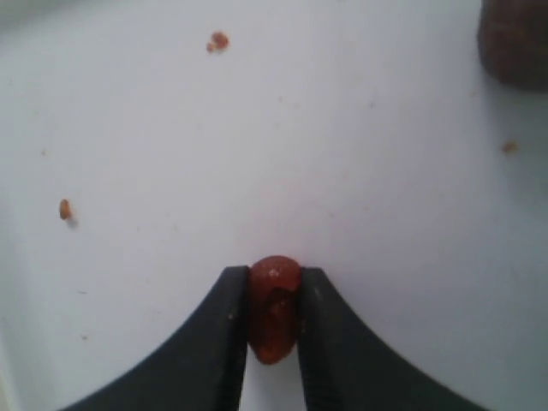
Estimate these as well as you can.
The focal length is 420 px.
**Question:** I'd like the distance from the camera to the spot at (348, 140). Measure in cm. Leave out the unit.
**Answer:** 11.6

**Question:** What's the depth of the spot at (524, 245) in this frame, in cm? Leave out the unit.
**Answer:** 10.8

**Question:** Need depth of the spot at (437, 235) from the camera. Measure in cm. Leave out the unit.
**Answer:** 11.3

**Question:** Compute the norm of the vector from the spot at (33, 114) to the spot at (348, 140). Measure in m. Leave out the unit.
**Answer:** 0.107

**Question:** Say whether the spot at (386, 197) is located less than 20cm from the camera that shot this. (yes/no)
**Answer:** yes

